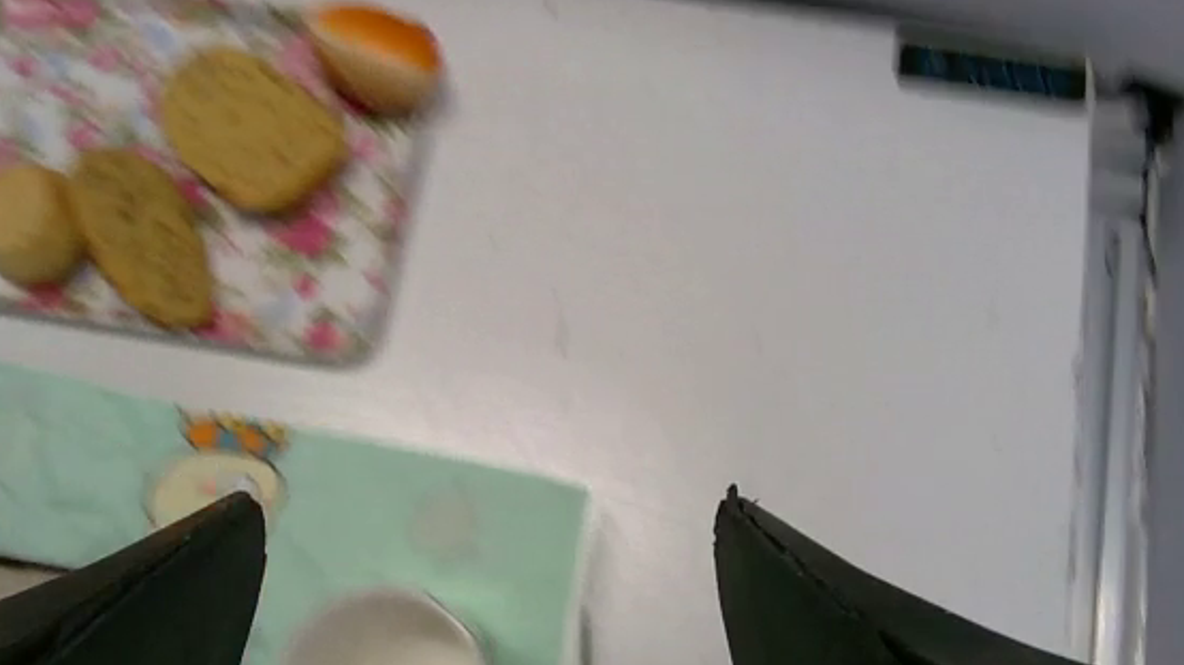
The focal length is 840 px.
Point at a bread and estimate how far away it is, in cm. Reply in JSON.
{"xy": [259, 140], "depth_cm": 46.6}
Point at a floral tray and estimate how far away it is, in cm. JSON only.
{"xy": [56, 67], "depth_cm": 51.1}
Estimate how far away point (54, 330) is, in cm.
47.4
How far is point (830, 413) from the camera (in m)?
0.446
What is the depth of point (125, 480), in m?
0.451
